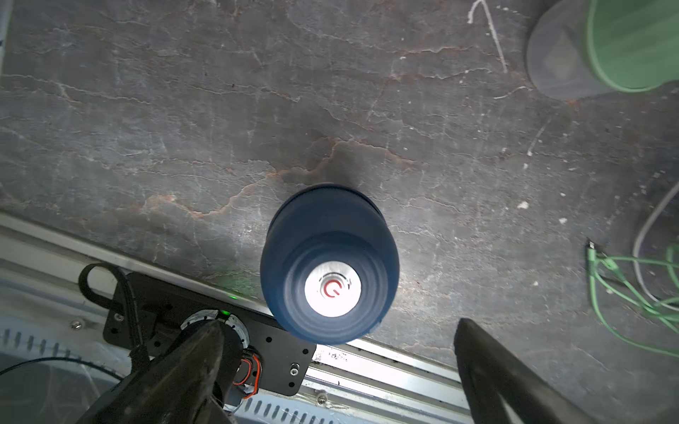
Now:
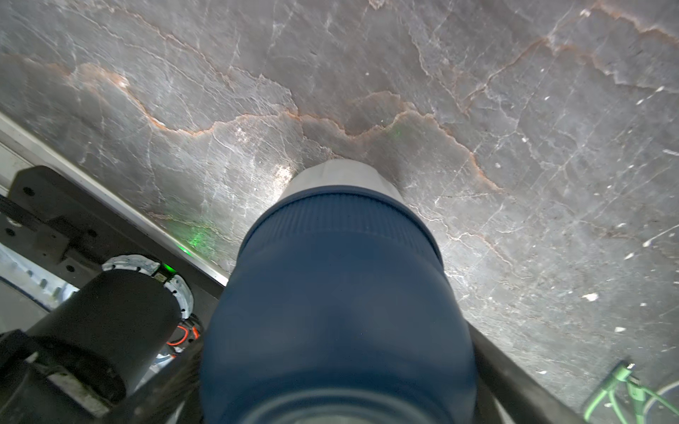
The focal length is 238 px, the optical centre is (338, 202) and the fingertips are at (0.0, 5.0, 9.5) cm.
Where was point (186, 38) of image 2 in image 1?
[203, 159]
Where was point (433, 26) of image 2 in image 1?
[330, 96]
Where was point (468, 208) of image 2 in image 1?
[403, 182]
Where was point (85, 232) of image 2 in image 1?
[164, 308]
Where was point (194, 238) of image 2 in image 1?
[236, 284]
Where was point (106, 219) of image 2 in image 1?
[176, 292]
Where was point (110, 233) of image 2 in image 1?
[181, 301]
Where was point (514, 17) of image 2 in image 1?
[369, 75]
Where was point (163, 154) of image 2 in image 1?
[204, 231]
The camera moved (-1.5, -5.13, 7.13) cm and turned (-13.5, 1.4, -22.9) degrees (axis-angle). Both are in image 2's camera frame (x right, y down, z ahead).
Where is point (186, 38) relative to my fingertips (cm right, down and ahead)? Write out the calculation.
In image 1: (203, 159)
Lens distortion: small
Without the rotation = (203, 159) rotated by (13.5, -1.4, 22.9) degrees = (223, 39)
Parallax in x = 223 - 186 = 37 px
Pixels from centre = 223 - 338 = -115 px
Depth = (focal length * move right - pixels from centre * move ahead) / parallax = (238 * (-1.5) - (-115) * 7.13) / 37 = (-357 - (-819.95)) / 37 = 462.95 / 37 = 12.5 cm
Right of the camera: about -8.1 cm
Down from the camera: about -8.1 cm
Offset = (right, down, depth) - fingertips = (-8.1, -8.1, 12.5) - (0.0, 5.0, 9.5) = (-8.1, -13.1, 3.0) cm
Between the fingers? no
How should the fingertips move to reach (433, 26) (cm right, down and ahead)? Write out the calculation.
In image 1: (330, 96)
Lens distortion: small, but non-square pixels can throw off triangulation
Estimated depth: about 12.2 cm
Right of the camera: about 4.8 cm
Down from the camera: about -8.5 cm
Offset = (right, down, depth) - fingertips = (4.8, -8.5, 12.2) - (0.0, 5.0, 9.5) = (4.8, -13.5, 2.7) cm
Between the fingers? no
